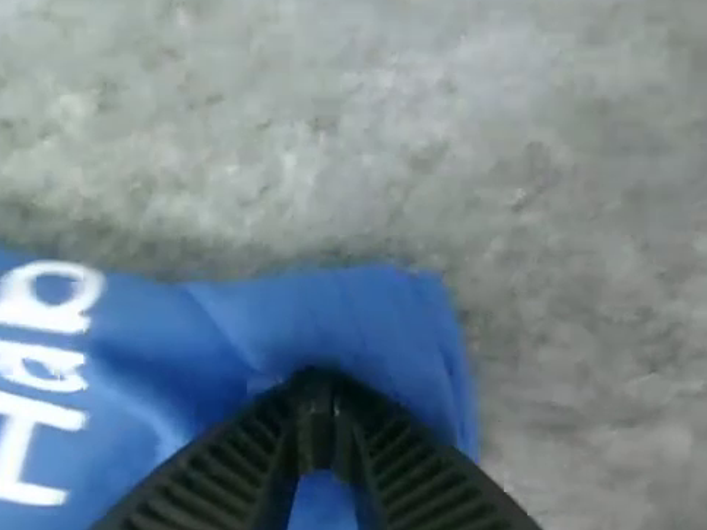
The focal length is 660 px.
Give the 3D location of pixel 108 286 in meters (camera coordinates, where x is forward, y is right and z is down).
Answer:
(0.111, -0.041, 0.004)

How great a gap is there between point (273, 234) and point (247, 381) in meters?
0.027

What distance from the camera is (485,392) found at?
0.419ft

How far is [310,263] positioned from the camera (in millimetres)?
120

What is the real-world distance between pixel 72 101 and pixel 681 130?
105 millimetres

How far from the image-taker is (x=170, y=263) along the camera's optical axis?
0.121 metres

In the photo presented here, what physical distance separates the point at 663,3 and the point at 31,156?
4.32 inches

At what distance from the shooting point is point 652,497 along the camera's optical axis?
0.133m

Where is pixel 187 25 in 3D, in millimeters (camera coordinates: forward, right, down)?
(112, -27, -40)

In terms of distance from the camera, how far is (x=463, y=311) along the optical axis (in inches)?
4.87

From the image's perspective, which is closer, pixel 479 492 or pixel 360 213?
pixel 479 492

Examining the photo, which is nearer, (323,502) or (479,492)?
(479,492)

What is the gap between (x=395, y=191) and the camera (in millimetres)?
118

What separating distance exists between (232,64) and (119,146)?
2.4 cm

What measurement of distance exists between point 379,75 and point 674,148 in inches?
2.09

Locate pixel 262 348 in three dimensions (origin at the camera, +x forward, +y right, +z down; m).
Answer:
(0.117, -0.016, 0.015)

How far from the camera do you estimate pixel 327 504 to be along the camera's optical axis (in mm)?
124

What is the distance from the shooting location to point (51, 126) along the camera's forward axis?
0.116m

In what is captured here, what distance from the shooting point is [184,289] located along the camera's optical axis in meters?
0.115

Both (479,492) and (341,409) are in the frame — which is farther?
(341,409)

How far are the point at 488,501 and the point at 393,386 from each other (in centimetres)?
3.1
